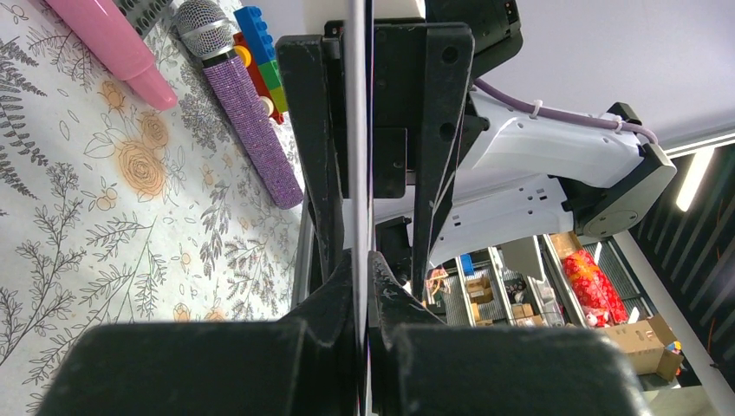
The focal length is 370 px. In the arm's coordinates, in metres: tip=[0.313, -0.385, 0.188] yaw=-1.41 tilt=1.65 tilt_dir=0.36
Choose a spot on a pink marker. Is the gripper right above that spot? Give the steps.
Pink marker: at (95, 26)
Going straight down, the gripper lands at: (44, 347)
Offset right in the picture ~ -0.116 m (measured in the arm's xy plane; from this camera angle, the point appears right of the landing spot)
Offset up in the picture ~ 0.161 m
Picture right, in the arm's axes = (cos(yaw), sin(yaw)) = (cos(-1.41), sin(-1.41)) = (0.160, -0.987)
Picture up, in the arm's axes = (-sin(yaw), cos(yaw)) = (0.987, 0.160)
Move = offset right * picture right + offset up * picture up = -0.116 * (0.160, -0.987) + 0.161 * (0.987, 0.160) = (0.140, 0.140) m
New position = tip + move = (0.313, -0.385) + (0.140, 0.140) = (0.453, -0.245) m
Length of the move = sqrt(0.140**2 + 0.140**2) = 0.198 m
Lined up (within 0.02 m)? 0.198 >= 0.02, so no
